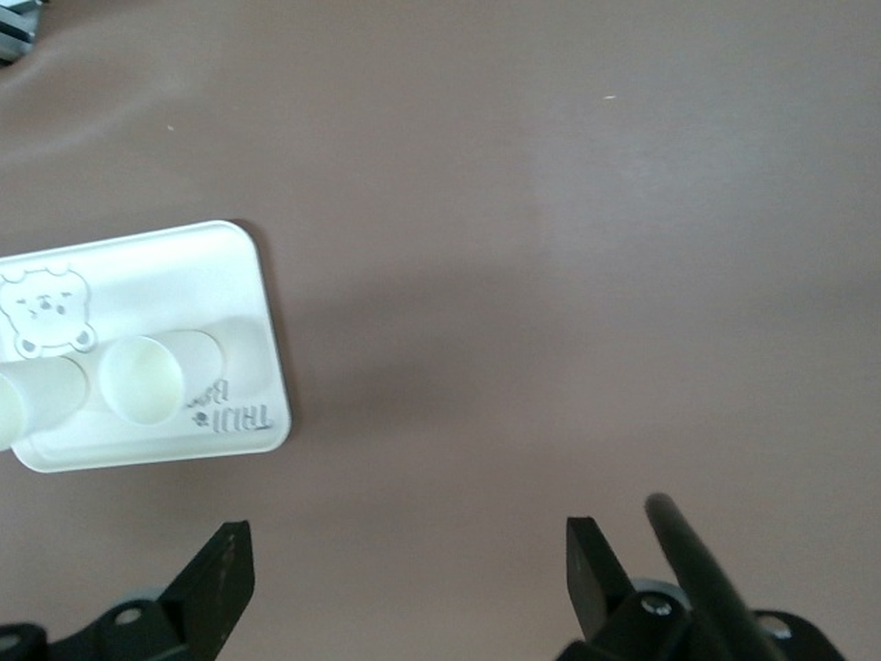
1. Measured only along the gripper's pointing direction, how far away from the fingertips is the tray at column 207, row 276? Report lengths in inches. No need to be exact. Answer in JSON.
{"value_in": 13}
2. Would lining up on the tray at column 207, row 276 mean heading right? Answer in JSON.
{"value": false}
